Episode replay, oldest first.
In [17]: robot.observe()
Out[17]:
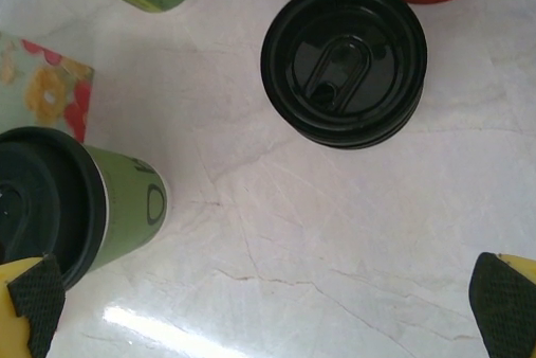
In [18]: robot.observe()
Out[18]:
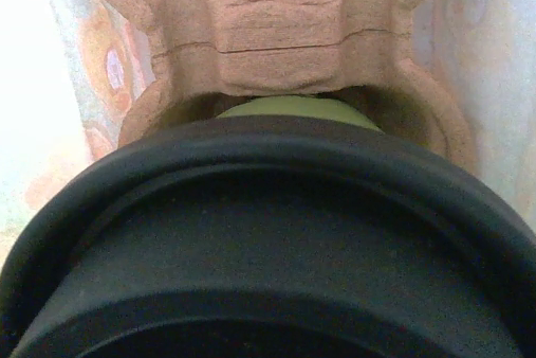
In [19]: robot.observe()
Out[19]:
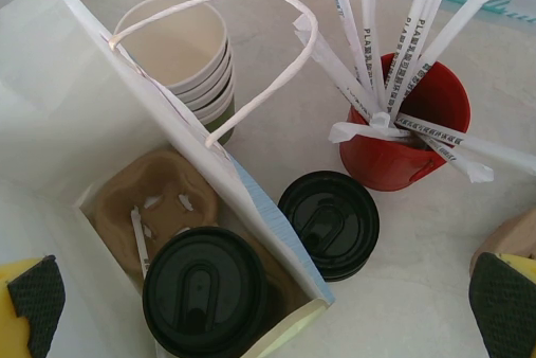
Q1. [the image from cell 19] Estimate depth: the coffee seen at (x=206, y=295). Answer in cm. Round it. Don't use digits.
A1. twenty-eight centimetres

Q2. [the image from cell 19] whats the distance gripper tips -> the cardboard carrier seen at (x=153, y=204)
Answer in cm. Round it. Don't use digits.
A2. thirty-seven centimetres

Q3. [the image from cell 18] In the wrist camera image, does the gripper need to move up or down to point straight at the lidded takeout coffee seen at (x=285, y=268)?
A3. up

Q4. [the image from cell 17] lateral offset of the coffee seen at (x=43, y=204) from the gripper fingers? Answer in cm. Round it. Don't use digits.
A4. left by ten centimetres

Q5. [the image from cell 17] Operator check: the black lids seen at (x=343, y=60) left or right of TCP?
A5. right

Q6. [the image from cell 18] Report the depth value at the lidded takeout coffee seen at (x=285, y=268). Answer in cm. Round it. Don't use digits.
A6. five centimetres

